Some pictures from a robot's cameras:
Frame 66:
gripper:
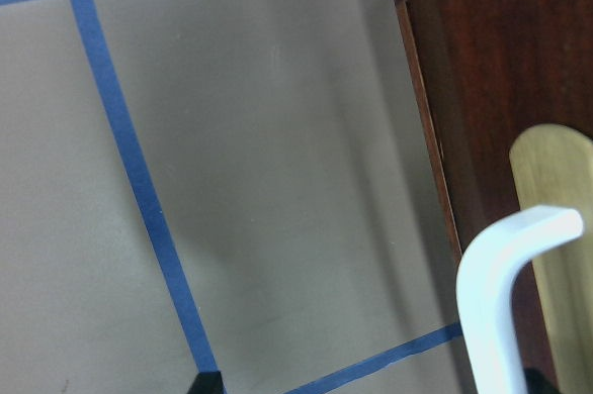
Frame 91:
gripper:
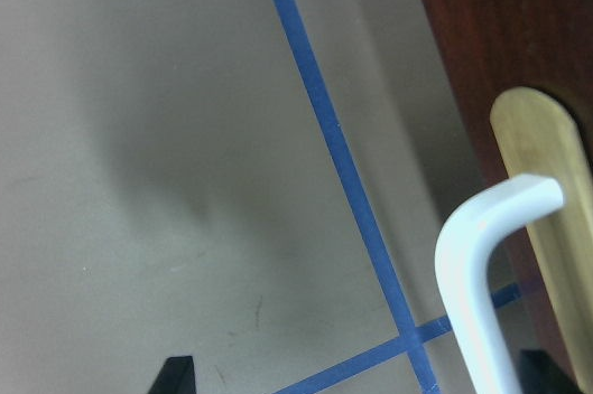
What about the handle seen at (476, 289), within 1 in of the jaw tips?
no
